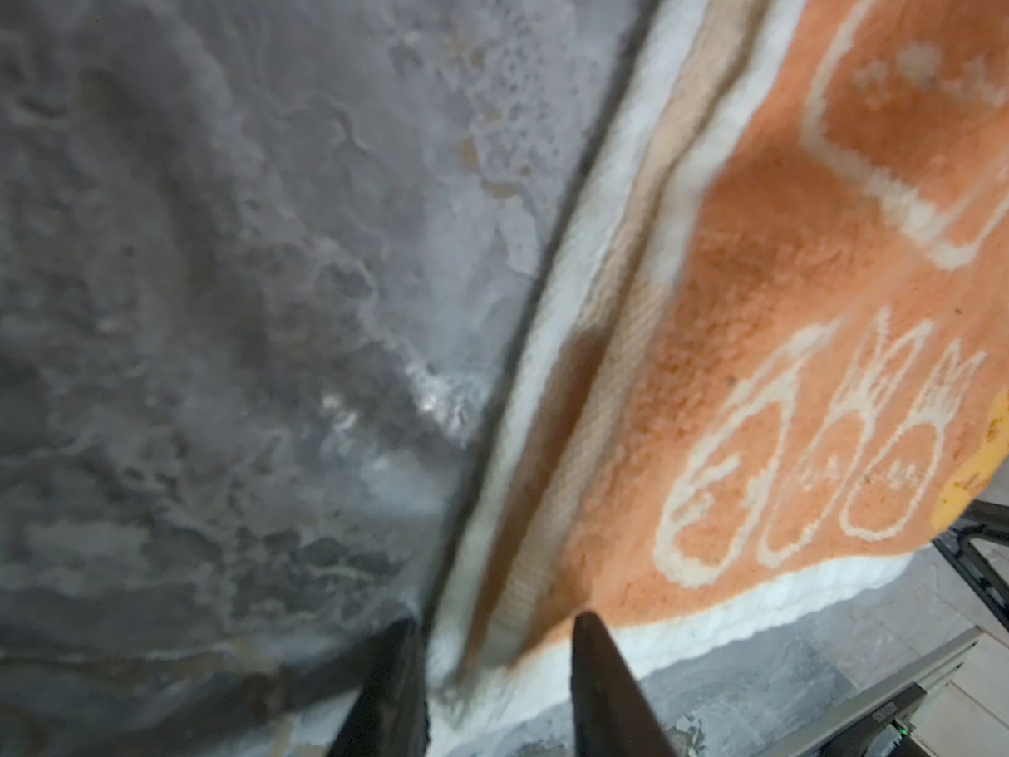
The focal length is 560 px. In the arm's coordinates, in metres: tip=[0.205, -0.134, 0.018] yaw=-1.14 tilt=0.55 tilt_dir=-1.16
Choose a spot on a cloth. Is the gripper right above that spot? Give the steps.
Cloth: pixel (975, 20)
Spot straight below the gripper: (483, 637)
Error right in the picture ≈ 0.089 m
Error up in the picture ≈ 0.089 m
Picture right, in the arm's axes = (cos(yaw), sin(yaw)) = (cos(-1.14), sin(-1.14)) = (0.418, -0.909)
Picture up, in the arm's axes = (-sin(yaw), cos(yaw)) = (0.909, 0.418)
Move = error right × picture right + error up × picture up = 0.089 × (0.418, -0.909) + 0.089 × (0.909, 0.418) = (0.118, -0.044) m
New position = tip + move = (0.205, -0.134) + (0.118, -0.044) = (0.323, -0.178) m
Length of the move = √(0.118² + (-0.044)²) = 0.126 m
Lined up (within 0.02 m)? 0.126 ≥ 0.02, so no
